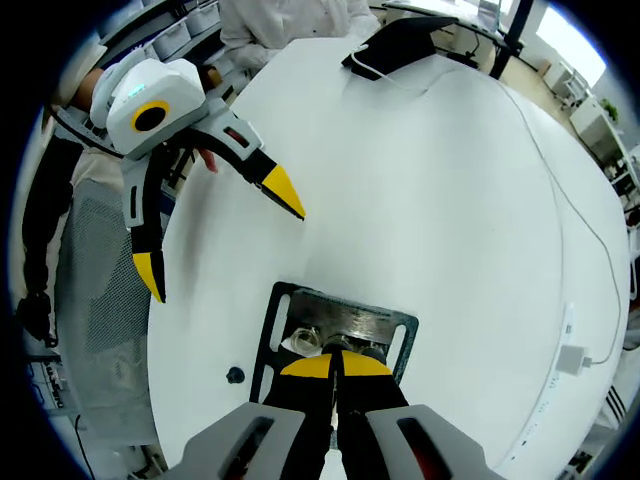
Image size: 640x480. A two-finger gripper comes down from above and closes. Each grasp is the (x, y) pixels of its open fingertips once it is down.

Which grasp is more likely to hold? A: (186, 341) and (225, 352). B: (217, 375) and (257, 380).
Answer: B

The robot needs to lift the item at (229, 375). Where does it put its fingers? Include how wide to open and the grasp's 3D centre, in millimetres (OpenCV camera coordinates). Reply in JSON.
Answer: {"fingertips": [[226, 381], [246, 369]], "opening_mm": 35, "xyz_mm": [-98, 126, 177]}

